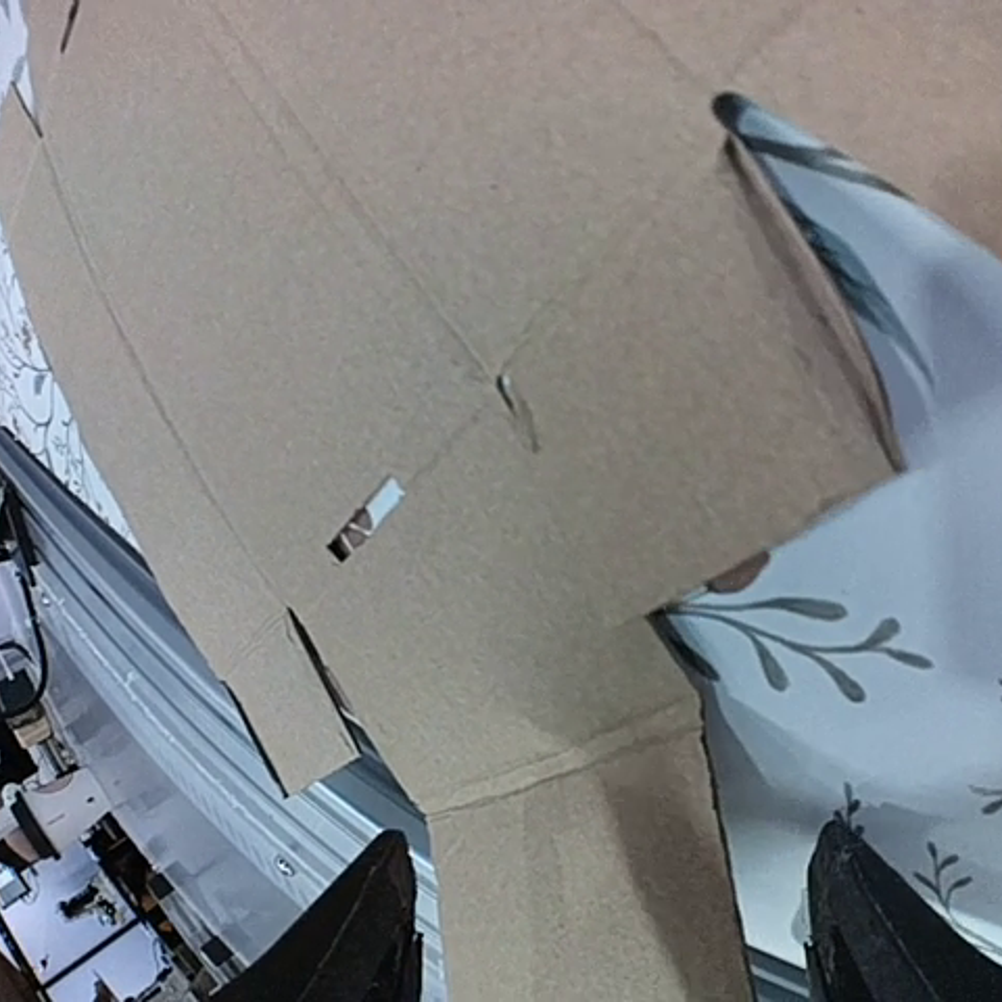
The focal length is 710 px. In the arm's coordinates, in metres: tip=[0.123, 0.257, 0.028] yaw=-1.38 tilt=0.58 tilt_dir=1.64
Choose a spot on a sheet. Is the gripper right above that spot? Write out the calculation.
Sheet: pixel (1000, 669)
Where the gripper would land: (642, 827)
Gap right in the image ≈ 0.043 m
Gap up in the image ≈ 0.037 m
Image right, in the arm's axes = (cos(yaw), sin(yaw)) = (cos(-1.38), sin(-1.38)) = (0.190, -0.982)
Image up, in the arm's axes = (-sin(yaw), cos(yaw)) = (0.982, 0.190)
Move = gap right × image right + gap up × image up = 0.043 × (0.190, -0.982) + 0.037 × (0.982, 0.190) = (0.045, -0.035) m
Goal = tip + move = (0.123, 0.257) + (0.045, -0.035) = (0.168, 0.222) m
Length of the move = √(0.045² + (-0.035)²) = 0.057 m
Lined up (within 0.02 m)? 0.057 ≥ 0.02, so no
